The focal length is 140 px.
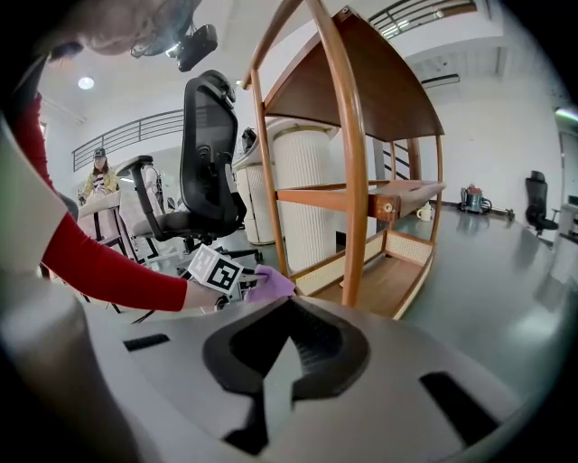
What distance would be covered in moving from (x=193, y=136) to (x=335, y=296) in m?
0.804

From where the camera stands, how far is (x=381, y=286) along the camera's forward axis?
0.476 m

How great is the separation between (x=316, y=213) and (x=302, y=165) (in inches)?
8.30

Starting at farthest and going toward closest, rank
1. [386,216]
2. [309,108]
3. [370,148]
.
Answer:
1. [370,148]
2. [309,108]
3. [386,216]

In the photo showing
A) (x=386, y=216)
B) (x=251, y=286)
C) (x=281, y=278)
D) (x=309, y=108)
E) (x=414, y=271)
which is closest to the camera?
(x=386, y=216)

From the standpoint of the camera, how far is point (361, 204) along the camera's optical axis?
116 millimetres

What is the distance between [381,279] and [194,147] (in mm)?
924

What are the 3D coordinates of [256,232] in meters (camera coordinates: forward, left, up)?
(1.168, 0.295, -0.008)

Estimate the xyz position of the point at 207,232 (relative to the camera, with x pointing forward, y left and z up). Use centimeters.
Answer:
(52.8, 35.5, -0.4)

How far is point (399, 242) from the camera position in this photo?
0.587 meters

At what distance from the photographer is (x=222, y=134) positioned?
587 mm

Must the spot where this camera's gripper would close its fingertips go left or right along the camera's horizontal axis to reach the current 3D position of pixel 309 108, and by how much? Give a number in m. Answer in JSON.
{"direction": "right", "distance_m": 0.049}

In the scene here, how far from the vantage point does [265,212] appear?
109.8cm

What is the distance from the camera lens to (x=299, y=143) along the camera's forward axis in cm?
49.1

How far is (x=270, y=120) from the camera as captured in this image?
42.3 cm

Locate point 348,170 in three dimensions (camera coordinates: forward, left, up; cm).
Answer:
(11.2, -5.2, 5.6)

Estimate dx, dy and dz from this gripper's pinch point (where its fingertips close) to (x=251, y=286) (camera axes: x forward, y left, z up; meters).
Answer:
(0.229, 0.095, -0.089)

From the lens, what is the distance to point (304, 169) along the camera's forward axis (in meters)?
0.530

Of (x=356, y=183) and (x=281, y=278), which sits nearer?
(x=356, y=183)

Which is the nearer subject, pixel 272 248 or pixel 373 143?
pixel 373 143

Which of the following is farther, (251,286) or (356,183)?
(251,286)

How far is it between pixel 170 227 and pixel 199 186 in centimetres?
19.8

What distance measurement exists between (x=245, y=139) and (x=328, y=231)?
2.816ft

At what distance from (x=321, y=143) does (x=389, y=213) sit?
0.545 m

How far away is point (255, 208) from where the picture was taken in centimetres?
108.4

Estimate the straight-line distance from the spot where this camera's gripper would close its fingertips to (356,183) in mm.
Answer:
117

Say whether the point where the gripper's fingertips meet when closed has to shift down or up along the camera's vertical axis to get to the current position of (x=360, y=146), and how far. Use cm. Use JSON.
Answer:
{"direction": "up", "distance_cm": 12.6}
